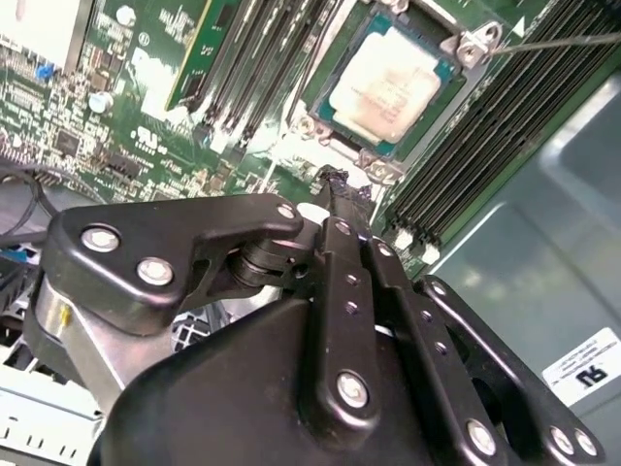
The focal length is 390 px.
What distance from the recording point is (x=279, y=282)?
11.4cm

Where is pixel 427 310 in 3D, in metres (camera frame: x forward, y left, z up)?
(0.098, -0.030, -0.020)

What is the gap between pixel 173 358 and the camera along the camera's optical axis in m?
0.062

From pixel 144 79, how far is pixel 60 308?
156mm

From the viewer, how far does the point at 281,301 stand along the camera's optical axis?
8.7 cm

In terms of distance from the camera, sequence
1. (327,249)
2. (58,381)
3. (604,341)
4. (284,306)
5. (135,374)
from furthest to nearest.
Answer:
1. (58,381)
2. (604,341)
3. (327,249)
4. (284,306)
5. (135,374)

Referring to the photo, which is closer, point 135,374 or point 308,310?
point 135,374

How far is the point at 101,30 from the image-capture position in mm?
181

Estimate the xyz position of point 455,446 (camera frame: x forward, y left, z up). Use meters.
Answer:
(0.062, -0.024, -0.035)

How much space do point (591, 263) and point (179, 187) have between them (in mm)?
205

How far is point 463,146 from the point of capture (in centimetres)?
20.4

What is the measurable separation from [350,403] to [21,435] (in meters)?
0.253

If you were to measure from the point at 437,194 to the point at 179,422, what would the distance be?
19.7 centimetres

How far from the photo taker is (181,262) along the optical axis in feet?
0.249

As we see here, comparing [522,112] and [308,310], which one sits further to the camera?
[522,112]

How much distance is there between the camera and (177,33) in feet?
0.593

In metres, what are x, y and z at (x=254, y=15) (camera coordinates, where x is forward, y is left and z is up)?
(0.173, 0.024, 0.097)

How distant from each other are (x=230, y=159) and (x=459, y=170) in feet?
0.415

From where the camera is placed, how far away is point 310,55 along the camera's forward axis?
0.183 metres

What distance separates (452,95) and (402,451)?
0.572 feet

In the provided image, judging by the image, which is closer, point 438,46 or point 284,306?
point 284,306

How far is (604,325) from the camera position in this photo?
138 millimetres

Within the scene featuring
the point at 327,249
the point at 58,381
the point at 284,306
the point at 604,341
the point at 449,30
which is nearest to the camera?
the point at 284,306
